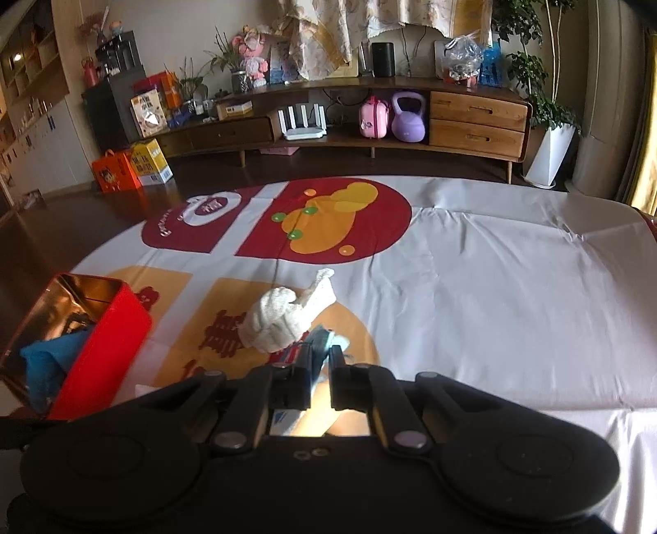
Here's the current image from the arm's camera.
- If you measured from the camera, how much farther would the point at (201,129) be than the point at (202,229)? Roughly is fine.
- approximately 47 inches
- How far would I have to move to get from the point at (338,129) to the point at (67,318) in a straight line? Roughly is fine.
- approximately 67 inches
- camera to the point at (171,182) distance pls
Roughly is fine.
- approximately 74 inches
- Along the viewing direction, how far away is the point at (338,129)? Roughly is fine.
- approximately 66 inches
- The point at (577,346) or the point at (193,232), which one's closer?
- the point at (577,346)
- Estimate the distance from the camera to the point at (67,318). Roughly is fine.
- approximately 13 inches
